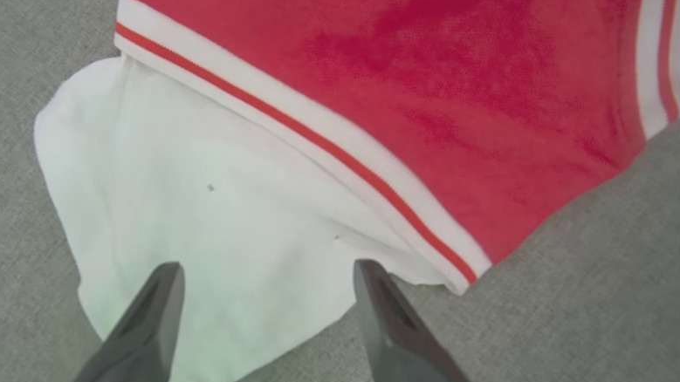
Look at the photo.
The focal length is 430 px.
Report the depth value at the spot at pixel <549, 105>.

~0.161 m

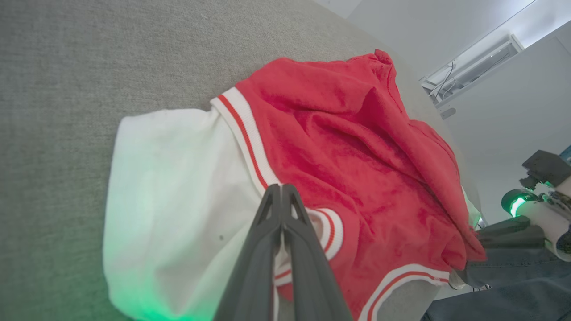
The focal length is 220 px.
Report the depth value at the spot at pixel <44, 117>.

~0.087 m

